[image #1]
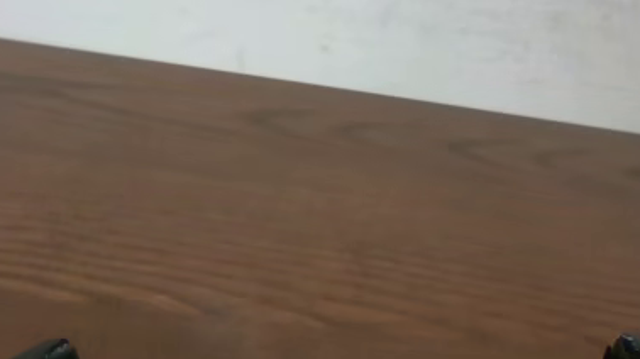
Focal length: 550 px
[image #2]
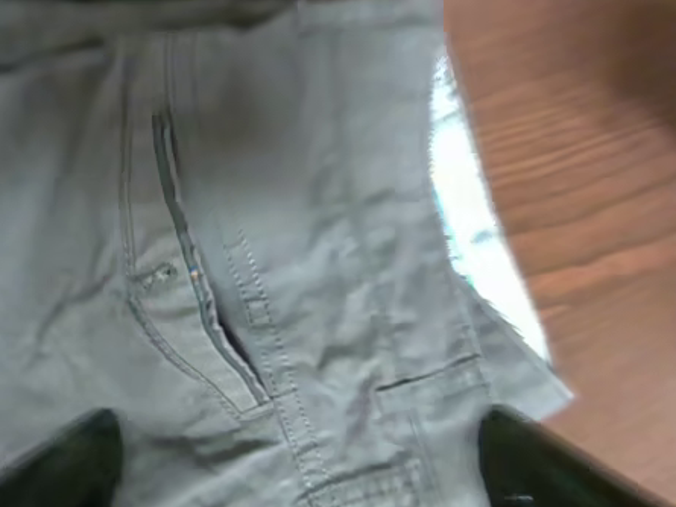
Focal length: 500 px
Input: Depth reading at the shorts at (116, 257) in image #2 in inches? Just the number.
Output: 8.4
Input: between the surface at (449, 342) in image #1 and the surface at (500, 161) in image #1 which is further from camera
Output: surface at (500, 161) in image #1
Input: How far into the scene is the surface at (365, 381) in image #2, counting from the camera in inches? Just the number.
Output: 10.0
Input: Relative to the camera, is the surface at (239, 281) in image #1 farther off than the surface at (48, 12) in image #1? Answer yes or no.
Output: No.
